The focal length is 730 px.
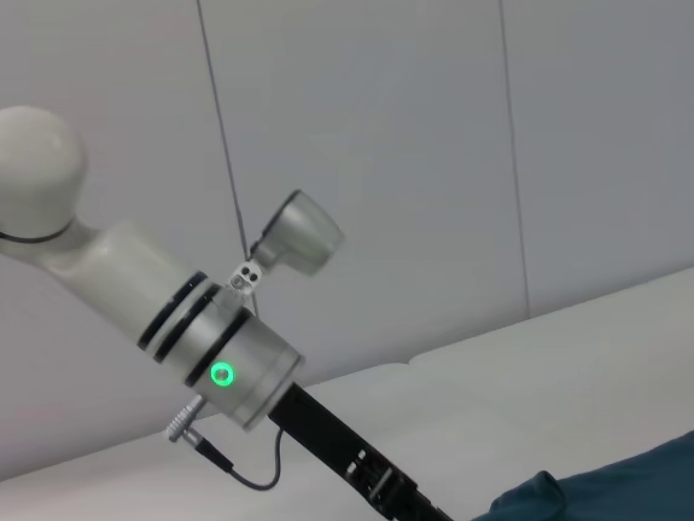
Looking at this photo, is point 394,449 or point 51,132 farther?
point 394,449

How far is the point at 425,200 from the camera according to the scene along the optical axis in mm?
891

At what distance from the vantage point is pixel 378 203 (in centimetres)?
86.8

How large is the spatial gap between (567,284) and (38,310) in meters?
0.674

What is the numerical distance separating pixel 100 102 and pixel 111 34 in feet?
0.215

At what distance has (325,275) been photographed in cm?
86.4

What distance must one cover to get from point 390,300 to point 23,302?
415 millimetres

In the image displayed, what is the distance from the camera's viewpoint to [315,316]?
2.866 ft

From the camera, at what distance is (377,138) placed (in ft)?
2.779

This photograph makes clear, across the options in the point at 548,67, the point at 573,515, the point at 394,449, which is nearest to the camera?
the point at 573,515

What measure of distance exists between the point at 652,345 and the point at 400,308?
297 millimetres

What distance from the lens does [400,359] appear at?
93.7 cm

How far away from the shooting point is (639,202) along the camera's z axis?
40.34 inches

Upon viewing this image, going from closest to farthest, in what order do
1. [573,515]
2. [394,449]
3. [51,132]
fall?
1. [51,132]
2. [573,515]
3. [394,449]

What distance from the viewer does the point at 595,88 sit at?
94.7cm

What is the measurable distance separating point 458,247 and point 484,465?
0.347 meters

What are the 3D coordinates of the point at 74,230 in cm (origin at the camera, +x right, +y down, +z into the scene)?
(-16.5, -1.8, 44.4)

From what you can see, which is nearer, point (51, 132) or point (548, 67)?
point (51, 132)

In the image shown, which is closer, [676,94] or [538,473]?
[538,473]

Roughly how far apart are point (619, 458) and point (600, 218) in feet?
1.501

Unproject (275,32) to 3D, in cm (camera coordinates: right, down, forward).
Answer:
(-7.5, -24.0, 77.6)

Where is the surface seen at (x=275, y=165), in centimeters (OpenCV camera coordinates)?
(-7.9, -10.5, 80.8)

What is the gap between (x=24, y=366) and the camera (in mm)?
757
